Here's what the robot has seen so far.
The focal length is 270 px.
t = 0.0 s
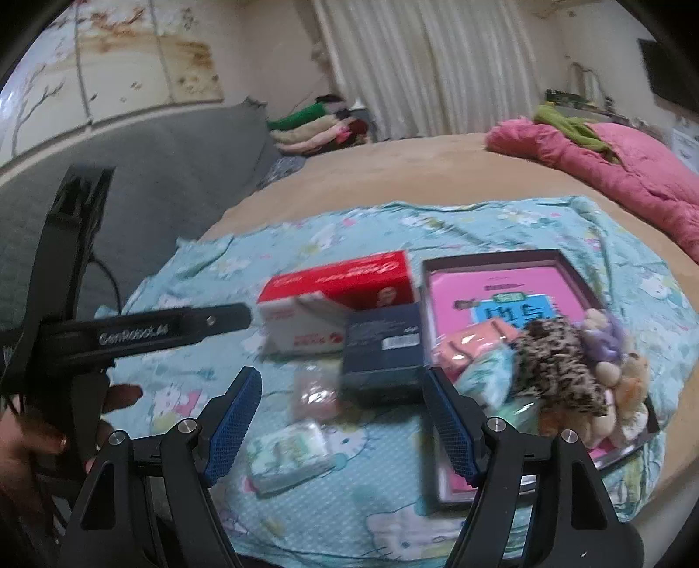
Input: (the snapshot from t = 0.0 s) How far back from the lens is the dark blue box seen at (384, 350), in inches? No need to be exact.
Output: 9 inches
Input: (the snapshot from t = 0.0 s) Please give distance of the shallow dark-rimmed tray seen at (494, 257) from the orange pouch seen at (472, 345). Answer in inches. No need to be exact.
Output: 7 inches
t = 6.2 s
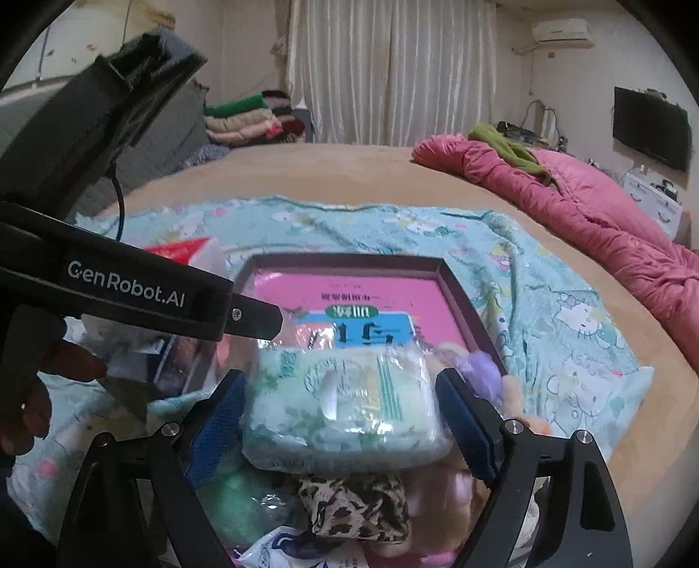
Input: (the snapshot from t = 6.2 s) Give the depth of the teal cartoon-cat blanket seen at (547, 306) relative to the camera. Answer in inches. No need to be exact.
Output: 11 inches
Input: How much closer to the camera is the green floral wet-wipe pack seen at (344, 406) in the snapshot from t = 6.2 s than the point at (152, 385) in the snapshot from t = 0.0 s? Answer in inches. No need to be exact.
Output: 9 inches
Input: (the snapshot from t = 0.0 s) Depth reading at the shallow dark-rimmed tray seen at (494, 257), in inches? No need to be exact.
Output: 13 inches
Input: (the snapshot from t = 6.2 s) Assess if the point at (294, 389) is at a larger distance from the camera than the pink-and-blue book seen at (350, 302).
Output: no
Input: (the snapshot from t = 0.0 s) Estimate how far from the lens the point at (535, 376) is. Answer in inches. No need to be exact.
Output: 6 inches
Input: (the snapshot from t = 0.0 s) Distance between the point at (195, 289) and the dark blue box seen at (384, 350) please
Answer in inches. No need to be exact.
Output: 20 inches
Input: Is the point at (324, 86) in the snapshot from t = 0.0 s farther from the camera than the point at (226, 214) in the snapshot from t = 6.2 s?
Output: yes
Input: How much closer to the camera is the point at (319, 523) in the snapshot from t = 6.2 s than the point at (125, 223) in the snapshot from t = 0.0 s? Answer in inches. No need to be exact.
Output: 21 inches
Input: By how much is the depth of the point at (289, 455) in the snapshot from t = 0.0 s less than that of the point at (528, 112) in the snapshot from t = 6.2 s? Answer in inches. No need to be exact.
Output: 75 inches
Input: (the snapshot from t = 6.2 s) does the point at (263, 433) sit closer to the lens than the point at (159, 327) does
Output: no
